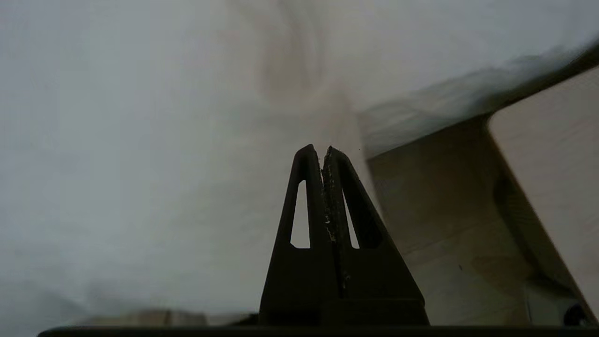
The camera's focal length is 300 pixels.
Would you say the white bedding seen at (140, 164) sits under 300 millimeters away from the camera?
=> Yes
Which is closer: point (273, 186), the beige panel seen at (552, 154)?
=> Point (273, 186)
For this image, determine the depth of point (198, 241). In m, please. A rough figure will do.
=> 0.27 meters
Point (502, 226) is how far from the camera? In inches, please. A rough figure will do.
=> 30 inches
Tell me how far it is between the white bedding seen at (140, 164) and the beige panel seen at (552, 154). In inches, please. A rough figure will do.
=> 15 inches
